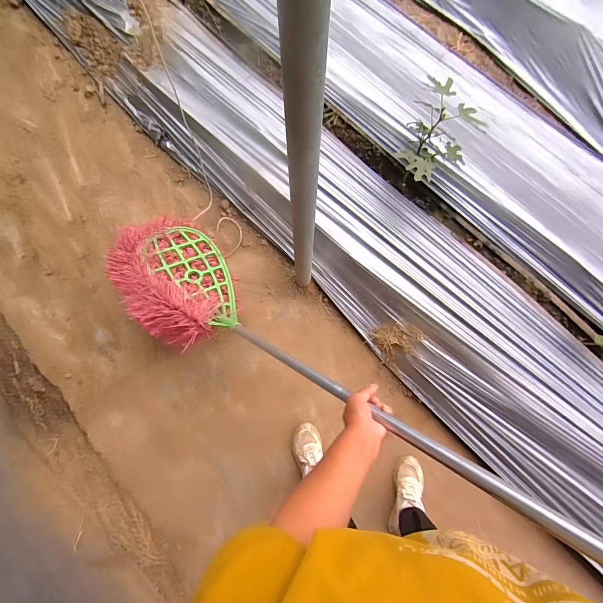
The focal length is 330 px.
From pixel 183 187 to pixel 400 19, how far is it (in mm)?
1401

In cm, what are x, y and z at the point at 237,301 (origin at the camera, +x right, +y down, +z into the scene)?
(-21.9, 0.1, 112.6)

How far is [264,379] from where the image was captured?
1300 mm

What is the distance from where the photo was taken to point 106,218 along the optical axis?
1433mm

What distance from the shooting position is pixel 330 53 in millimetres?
1399

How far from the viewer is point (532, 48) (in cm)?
153.1

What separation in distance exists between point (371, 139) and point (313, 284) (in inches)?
25.27

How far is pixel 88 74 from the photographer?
5.020 feet

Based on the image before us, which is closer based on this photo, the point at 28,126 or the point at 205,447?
the point at 205,447

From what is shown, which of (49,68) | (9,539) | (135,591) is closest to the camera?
(9,539)

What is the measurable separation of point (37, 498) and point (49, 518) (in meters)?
0.09

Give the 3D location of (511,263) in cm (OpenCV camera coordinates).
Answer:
(81.3, -14.9, 128.2)

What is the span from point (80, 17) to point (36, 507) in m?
2.06

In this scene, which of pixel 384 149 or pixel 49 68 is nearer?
pixel 384 149

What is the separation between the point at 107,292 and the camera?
135.8 cm

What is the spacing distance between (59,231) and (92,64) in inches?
31.62

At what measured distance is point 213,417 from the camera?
1.28m

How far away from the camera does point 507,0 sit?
5.063 ft

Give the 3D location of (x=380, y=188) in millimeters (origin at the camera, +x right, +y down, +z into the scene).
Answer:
(315, -450, 1315)

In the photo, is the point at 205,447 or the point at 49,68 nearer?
the point at 205,447

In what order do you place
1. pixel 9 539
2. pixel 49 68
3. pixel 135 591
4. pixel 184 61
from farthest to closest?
1. pixel 49 68
2. pixel 184 61
3. pixel 135 591
4. pixel 9 539

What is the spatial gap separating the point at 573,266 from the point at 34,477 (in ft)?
7.08

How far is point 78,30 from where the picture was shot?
1529 mm
